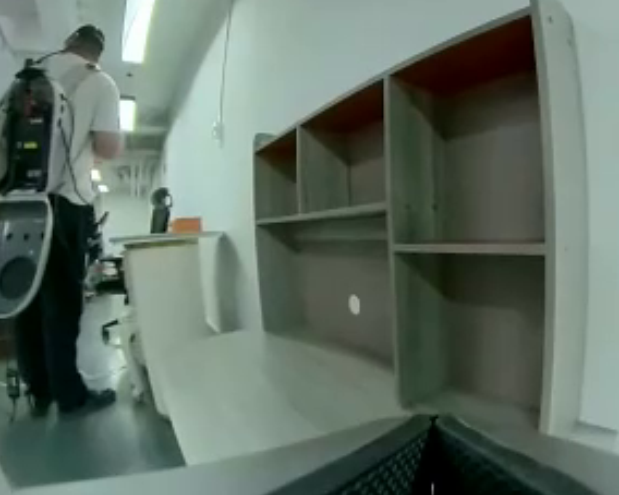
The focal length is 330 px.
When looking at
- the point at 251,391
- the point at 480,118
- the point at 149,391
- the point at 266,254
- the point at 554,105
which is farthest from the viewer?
the point at 149,391

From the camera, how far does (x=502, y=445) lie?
0.07 metres

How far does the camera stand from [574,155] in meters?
0.28

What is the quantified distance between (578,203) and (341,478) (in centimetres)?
38.9

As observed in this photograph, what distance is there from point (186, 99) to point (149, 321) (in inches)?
94.01

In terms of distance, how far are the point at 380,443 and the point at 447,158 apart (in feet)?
1.75

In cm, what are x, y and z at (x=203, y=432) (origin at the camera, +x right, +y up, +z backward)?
(-17.9, -28.1, -49.7)

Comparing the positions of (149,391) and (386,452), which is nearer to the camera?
(386,452)

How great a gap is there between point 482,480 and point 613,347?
1.334 ft

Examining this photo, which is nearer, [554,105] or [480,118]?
[554,105]

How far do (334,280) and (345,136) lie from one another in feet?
1.22

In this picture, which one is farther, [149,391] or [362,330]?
[149,391]

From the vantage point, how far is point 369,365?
0.69 metres

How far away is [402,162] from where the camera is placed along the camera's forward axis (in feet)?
1.60

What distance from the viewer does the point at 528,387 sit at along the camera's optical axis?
404 millimetres

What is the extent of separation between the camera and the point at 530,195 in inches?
15.41

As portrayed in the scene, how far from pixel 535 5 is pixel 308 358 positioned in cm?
79.2

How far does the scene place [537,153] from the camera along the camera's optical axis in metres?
0.38

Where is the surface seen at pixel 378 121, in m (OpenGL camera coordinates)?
(0.137, 0.277, -0.685)

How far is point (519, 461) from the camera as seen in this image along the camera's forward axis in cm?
6.2

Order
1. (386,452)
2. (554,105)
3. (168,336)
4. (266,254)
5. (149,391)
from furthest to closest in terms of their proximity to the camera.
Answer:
(149,391), (168,336), (266,254), (554,105), (386,452)

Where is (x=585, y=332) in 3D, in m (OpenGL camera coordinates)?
(0.350, -0.116, -0.317)

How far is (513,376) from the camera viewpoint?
0.43 m
